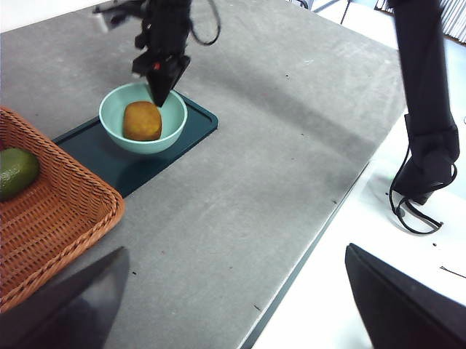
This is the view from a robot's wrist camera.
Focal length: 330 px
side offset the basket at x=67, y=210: 232 millimetres to the left.
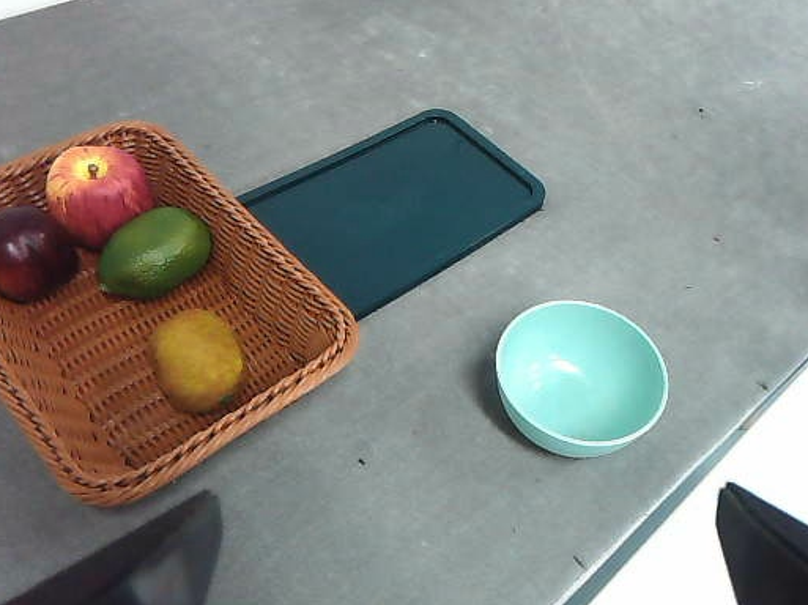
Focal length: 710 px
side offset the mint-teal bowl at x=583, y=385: 84 millimetres to the right.
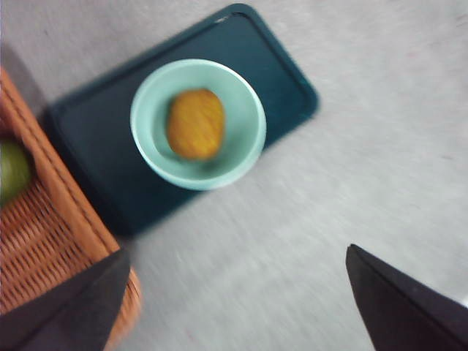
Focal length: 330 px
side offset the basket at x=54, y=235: 178 millimetres to the left.
